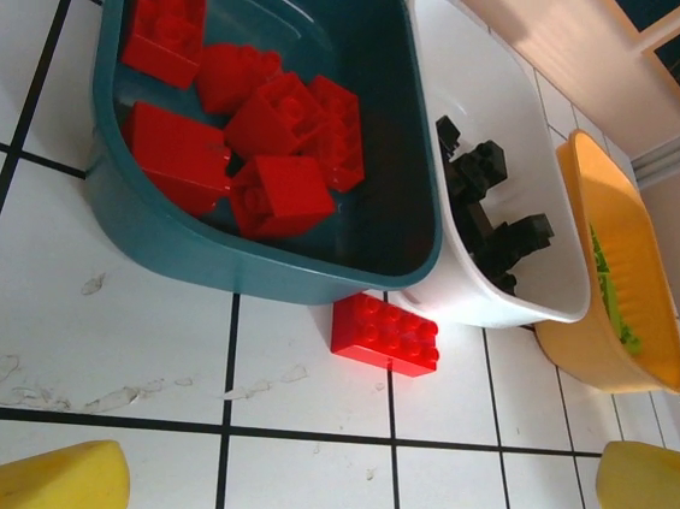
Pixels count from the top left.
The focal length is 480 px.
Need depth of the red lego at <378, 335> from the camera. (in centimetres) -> 25.2 cm, roughly.
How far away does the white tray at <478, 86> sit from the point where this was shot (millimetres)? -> Looks like 417 mm.
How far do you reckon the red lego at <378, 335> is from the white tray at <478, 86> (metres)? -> Roughly 0.280 m in a straight line.
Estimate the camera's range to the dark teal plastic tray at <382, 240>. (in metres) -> Looks like 0.265 m.
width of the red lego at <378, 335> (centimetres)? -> Looks like 3.4 cm.
